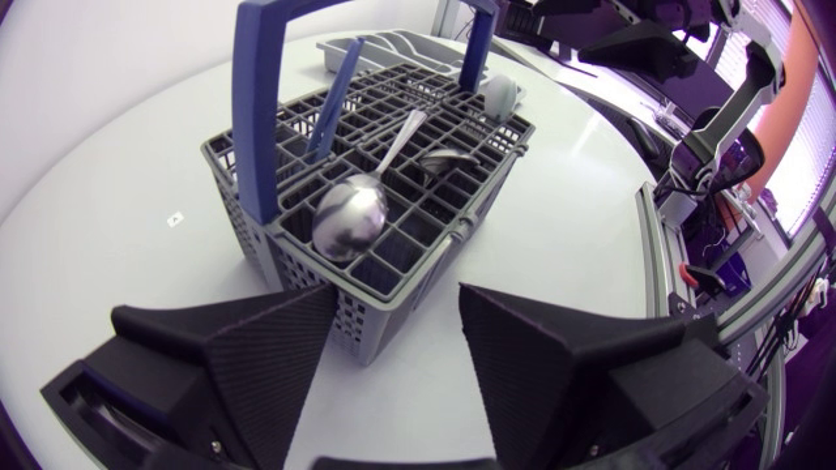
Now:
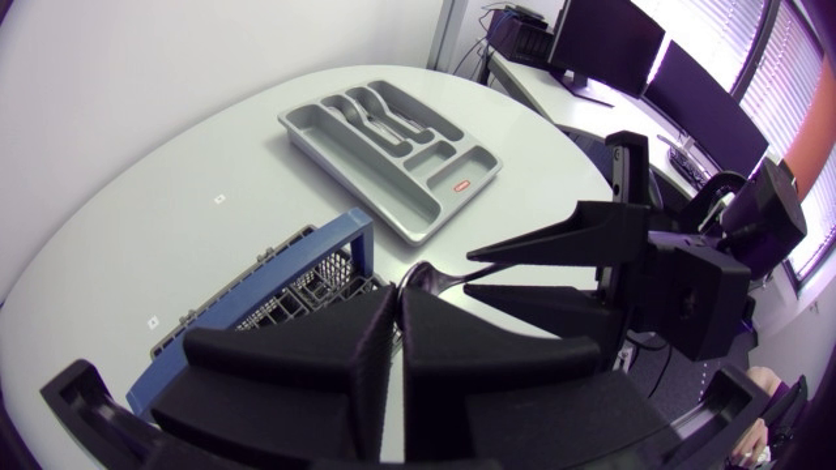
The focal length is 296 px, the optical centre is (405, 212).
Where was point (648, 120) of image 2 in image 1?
[630, 91]
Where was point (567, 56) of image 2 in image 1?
[554, 28]
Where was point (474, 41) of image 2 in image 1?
[467, 19]
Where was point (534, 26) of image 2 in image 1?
[521, 5]
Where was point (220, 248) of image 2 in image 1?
hidden
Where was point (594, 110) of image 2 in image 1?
[582, 76]
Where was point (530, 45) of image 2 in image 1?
[519, 21]
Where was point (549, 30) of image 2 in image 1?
[534, 9]
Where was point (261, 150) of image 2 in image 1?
[298, 75]
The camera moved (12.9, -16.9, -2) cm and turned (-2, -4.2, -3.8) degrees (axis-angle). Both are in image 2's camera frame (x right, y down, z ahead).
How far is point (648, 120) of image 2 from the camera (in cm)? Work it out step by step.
Match in image 1: (630, 91)
Lens distortion: too large to triangulate
Depth ≈ 123.7 cm
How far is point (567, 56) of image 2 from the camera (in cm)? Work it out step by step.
Match in image 1: (554, 28)
Lens distortion: too large to triangulate
Depth ≈ 93.2 cm
